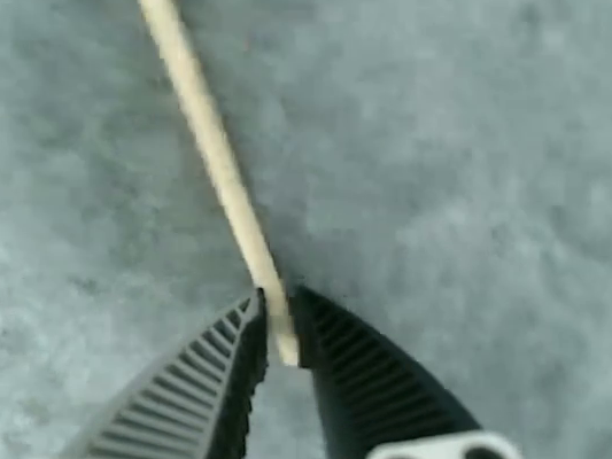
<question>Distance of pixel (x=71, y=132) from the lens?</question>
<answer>about 116 mm</answer>
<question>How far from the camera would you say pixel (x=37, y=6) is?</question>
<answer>about 107 mm</answer>
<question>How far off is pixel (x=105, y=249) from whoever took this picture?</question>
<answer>about 127 mm</answer>
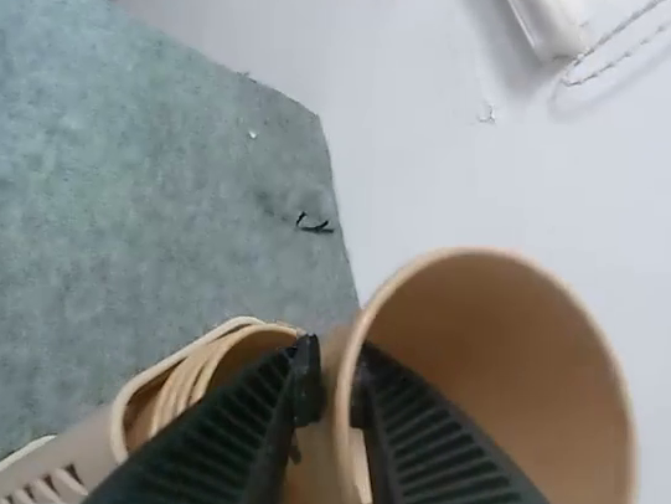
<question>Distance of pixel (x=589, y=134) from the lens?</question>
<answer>about 390 mm</answer>
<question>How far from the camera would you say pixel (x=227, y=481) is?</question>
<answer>about 88 mm</answer>
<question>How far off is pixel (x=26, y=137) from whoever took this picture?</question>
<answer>about 343 mm</answer>
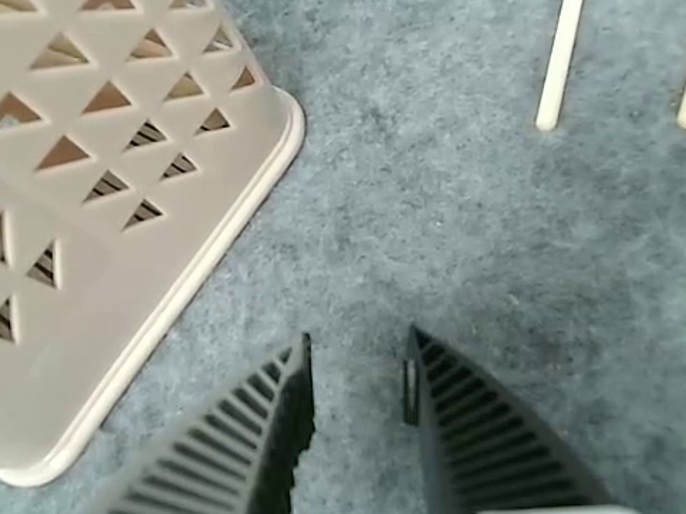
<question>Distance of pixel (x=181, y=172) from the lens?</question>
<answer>about 164 mm</answer>
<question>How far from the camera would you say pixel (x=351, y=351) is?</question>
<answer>about 164 mm</answer>
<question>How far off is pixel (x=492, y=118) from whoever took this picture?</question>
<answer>about 176 mm</answer>
